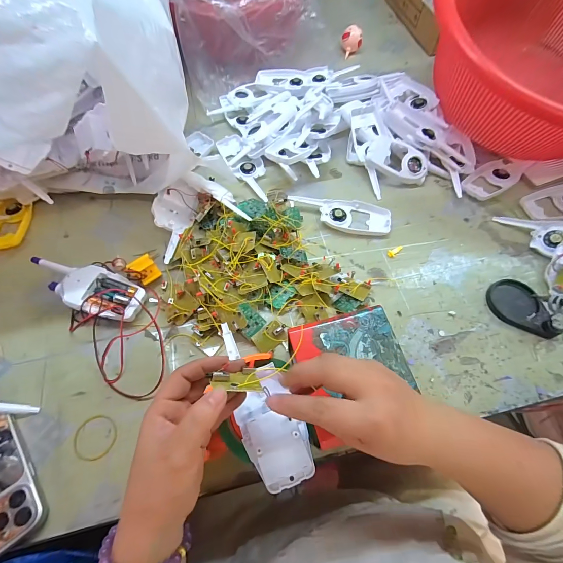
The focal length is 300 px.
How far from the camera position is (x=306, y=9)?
587 millimetres

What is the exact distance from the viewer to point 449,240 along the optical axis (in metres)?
0.48

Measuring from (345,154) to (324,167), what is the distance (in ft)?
0.16

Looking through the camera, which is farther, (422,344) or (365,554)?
(422,344)

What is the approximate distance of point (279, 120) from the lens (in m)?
0.54

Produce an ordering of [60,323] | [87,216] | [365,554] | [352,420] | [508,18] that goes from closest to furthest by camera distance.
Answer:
[352,420] < [365,554] < [60,323] < [87,216] < [508,18]

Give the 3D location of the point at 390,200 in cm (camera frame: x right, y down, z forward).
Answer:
(18.7, -13.9, 51.8)

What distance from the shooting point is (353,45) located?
2.307ft

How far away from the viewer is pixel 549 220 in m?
0.47

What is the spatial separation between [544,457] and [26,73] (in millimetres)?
549

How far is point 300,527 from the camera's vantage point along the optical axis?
373mm

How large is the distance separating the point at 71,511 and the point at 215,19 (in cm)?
77.0

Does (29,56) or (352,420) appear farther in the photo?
(29,56)

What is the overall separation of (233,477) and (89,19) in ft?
1.55

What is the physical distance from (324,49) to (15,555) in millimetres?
917

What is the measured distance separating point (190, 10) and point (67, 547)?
799mm

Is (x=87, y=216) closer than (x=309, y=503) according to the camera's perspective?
No

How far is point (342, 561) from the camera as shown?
25.8 centimetres

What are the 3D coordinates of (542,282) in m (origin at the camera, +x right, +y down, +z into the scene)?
(0.380, 0.002, 0.440)

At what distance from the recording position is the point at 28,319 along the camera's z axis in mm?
431

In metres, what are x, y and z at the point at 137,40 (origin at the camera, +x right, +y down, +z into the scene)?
(-0.157, -0.261, 0.329)

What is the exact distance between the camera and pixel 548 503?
223 millimetres

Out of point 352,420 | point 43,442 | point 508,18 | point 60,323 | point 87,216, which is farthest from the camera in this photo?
point 508,18
